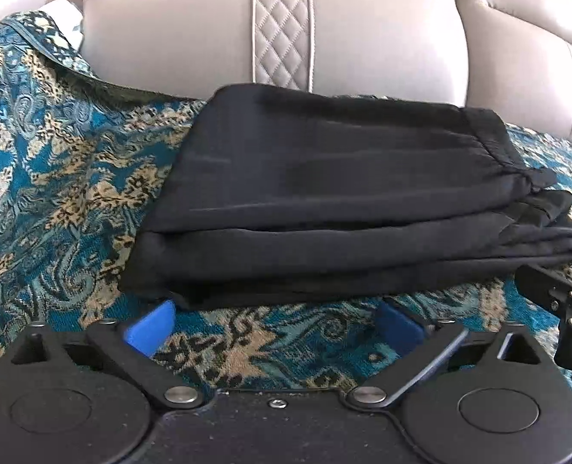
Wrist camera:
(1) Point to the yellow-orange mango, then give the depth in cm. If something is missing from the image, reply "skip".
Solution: skip
(2) Estimate how far from the lens point (332, 173) is. [cm] Leave out the unit.
Solution: 21.7
(3) Can you estimate how far the patterned bedspread @ (21, 160) is from point (126, 44)? [cm] Leave out the unit. If something is missing from the image, reply "skip".
Solution: 24.6
